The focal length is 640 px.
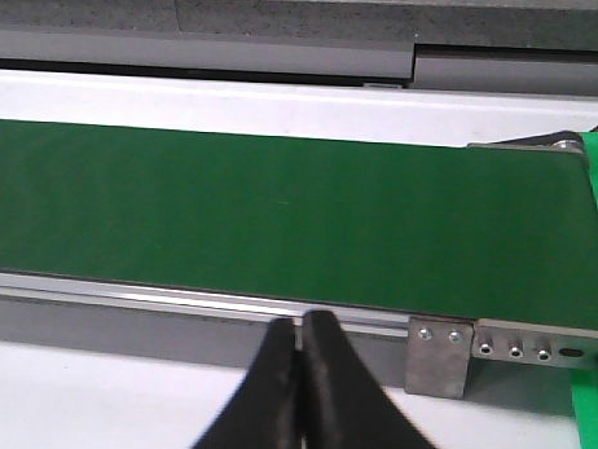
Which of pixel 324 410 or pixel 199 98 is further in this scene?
pixel 199 98

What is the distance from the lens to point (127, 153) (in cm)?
45.6

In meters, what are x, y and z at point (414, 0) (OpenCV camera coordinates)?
(0.104, -0.201, 0.565)

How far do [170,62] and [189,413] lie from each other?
15.53 inches

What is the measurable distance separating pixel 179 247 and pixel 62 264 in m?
0.068

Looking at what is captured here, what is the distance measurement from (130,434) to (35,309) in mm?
124

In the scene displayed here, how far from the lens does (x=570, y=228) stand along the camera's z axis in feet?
1.258

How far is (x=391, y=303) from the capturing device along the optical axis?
34.9 cm

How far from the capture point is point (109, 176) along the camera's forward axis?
437 millimetres

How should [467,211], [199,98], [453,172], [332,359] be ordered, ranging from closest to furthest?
[332,359] → [467,211] → [453,172] → [199,98]

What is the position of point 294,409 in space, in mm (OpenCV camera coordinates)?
(-1, 24, 84)

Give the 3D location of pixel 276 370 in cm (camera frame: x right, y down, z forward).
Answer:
(-0.3, 2.1, 9.1)

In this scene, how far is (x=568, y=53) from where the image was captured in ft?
1.938

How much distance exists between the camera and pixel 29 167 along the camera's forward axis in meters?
0.448

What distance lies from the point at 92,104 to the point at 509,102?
412 millimetres

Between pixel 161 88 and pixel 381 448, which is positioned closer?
pixel 381 448

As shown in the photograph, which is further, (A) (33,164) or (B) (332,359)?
(A) (33,164)

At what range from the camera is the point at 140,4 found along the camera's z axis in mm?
600

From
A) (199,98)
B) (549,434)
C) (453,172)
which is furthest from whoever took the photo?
(199,98)

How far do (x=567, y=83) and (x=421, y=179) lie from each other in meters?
0.276

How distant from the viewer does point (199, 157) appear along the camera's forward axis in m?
0.448

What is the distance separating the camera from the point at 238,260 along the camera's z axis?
1.237 ft

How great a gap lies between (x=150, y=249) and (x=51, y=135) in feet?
0.506
